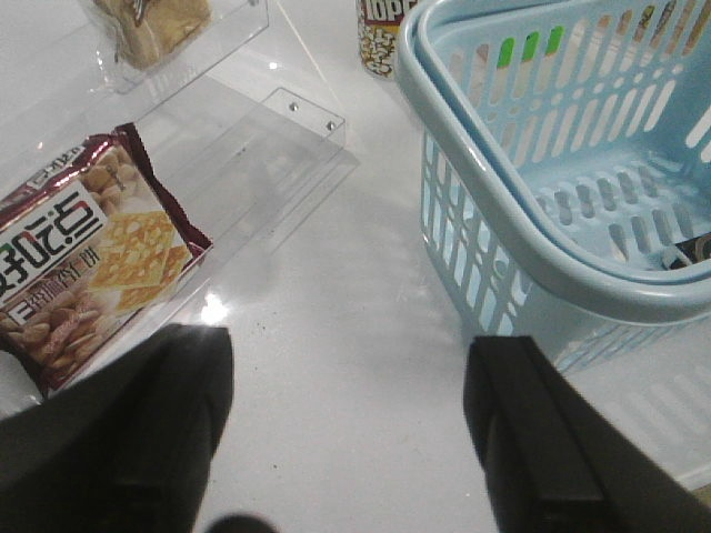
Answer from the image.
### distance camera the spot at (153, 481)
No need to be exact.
7 centimetres

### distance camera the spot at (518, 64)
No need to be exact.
39 centimetres

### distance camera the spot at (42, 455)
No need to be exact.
7 centimetres

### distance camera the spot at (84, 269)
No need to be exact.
34 centimetres

